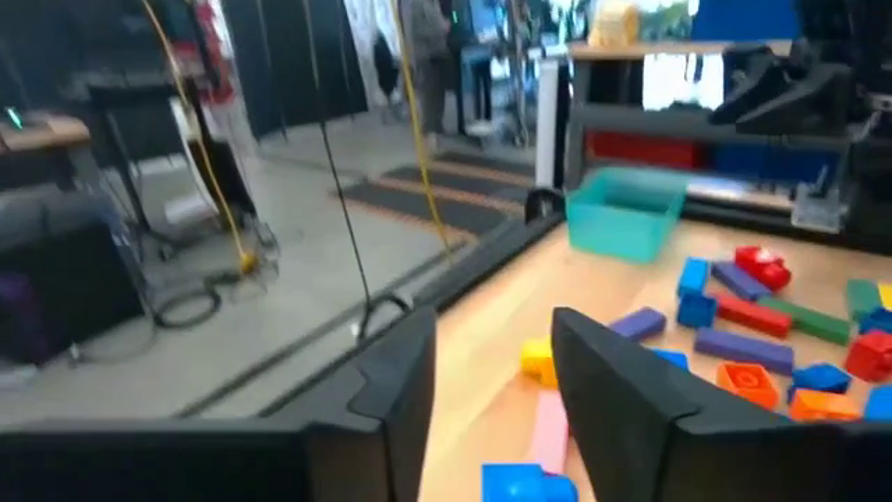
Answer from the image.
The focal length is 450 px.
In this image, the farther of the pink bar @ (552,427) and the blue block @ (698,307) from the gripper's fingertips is the blue block.
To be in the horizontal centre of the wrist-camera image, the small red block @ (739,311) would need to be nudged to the left.
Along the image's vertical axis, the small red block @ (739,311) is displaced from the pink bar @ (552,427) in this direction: up.
